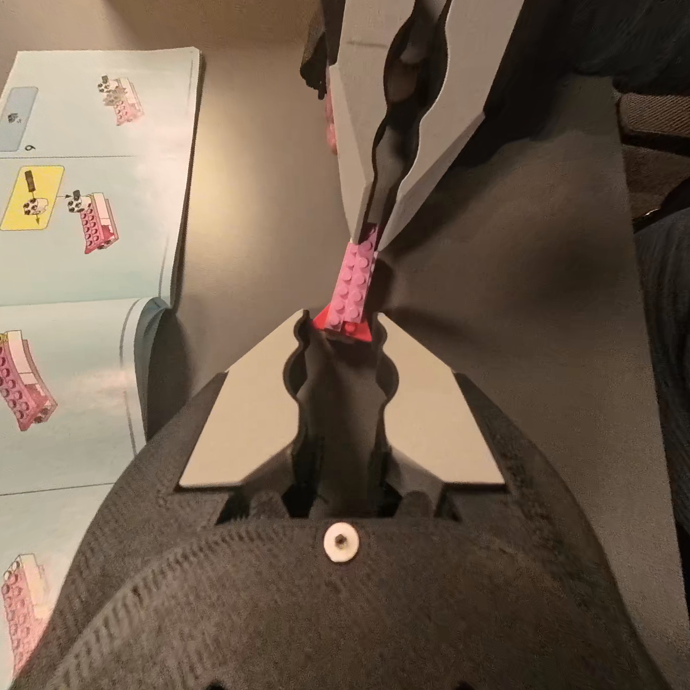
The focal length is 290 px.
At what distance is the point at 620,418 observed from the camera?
0.472ft

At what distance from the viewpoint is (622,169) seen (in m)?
0.189

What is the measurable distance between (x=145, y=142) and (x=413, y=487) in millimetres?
242

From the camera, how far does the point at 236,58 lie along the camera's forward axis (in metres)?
0.206

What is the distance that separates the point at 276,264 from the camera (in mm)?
162

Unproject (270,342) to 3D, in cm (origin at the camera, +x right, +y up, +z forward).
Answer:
(-2.8, 0.1, 11.0)

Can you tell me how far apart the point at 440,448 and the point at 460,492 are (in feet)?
0.035

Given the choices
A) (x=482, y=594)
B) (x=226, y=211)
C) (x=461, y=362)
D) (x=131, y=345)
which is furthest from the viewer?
(x=226, y=211)

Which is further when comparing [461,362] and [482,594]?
[461,362]

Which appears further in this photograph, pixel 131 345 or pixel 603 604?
pixel 131 345

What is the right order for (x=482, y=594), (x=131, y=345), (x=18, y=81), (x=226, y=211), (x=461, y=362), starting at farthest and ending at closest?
1. (x=18, y=81)
2. (x=226, y=211)
3. (x=461, y=362)
4. (x=131, y=345)
5. (x=482, y=594)

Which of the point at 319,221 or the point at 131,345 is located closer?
the point at 131,345

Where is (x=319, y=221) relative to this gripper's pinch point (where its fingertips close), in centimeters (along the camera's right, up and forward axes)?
(-1.5, 5.7, 1.9)

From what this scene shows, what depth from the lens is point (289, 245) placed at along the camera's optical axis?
166mm

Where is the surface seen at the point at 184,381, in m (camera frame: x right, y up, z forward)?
(-0.079, -0.018, 0.143)

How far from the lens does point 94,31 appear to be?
209mm

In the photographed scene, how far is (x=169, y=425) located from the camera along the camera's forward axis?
0.076 m

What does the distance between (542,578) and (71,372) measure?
0.535 feet

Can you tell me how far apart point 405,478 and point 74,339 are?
14.2cm

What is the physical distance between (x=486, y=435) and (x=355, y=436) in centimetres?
7.4

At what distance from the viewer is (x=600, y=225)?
176mm

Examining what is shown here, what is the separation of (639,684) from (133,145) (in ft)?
0.921

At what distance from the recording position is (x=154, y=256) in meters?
0.157

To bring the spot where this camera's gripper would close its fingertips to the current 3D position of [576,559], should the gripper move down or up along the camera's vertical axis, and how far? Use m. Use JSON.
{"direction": "down", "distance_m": 0.053}

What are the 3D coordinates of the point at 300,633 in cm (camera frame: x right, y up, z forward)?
(-0.6, -4.0, 4.1)

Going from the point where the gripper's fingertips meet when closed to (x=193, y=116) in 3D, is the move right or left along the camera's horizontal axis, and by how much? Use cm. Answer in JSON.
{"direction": "left", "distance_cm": 9.9}

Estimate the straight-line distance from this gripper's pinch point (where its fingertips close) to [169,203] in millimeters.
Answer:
124
